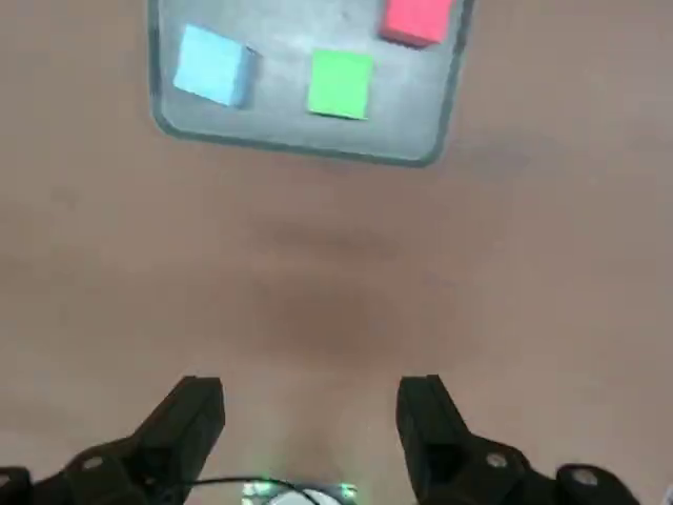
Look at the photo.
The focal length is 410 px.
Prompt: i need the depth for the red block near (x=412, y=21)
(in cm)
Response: 39.9 cm.

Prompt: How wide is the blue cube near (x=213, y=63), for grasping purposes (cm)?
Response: 7.4 cm.

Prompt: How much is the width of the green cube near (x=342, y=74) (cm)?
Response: 5.9 cm.

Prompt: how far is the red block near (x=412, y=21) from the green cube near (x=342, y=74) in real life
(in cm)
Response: 8.4 cm.

